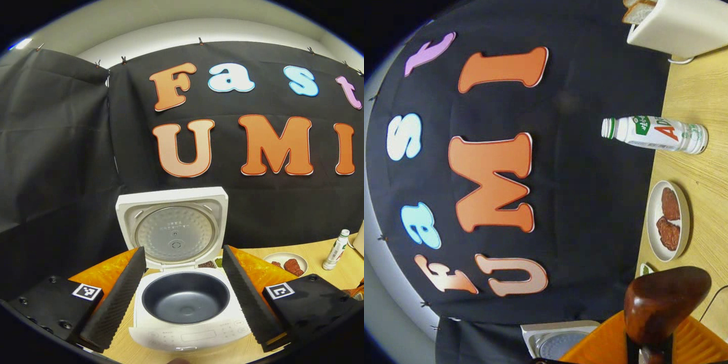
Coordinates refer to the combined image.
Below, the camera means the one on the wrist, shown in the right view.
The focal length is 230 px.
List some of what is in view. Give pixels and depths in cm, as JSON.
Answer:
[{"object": "wooden spoon", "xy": [662, 302], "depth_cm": 6.1}]

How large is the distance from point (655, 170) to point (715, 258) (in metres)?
0.376

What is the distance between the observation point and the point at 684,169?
0.406m

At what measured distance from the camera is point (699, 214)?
1.117 feet

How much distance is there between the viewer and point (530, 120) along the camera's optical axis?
679 millimetres

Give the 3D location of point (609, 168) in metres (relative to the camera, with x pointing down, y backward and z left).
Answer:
(-0.053, -0.692, -0.204)

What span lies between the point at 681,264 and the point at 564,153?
0.501 m

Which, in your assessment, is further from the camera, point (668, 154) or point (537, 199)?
point (537, 199)

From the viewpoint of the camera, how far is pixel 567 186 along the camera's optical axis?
730 millimetres

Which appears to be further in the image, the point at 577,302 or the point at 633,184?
the point at 577,302

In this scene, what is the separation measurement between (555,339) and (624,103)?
77.4 cm

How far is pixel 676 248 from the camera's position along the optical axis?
0.376m

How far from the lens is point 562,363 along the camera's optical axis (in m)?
0.061

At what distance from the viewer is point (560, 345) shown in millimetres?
414

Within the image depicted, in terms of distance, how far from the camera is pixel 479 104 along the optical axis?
0.684 m

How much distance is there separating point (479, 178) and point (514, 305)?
643mm

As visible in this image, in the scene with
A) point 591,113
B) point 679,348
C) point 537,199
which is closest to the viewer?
point 679,348

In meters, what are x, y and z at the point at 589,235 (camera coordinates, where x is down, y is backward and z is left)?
(0.223, -0.773, -0.154)
